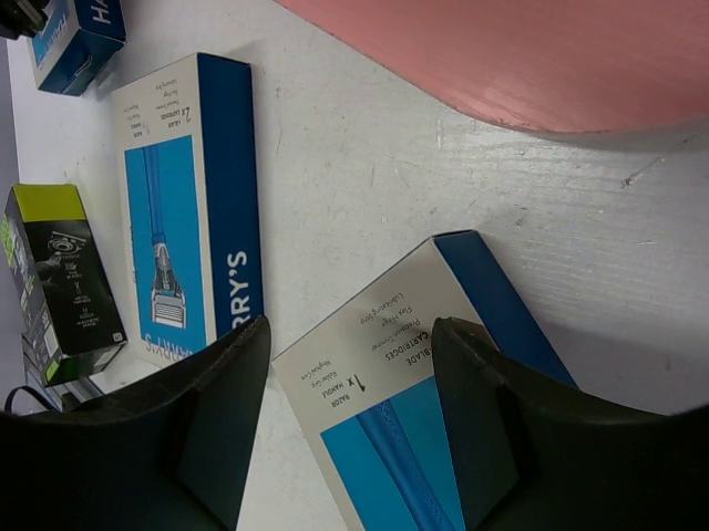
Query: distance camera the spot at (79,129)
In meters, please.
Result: The depth is 0.428 meters.
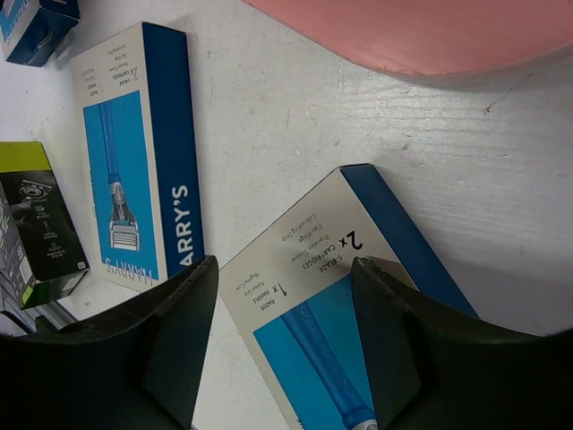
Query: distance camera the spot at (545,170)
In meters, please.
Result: The depth is 0.132 meters.
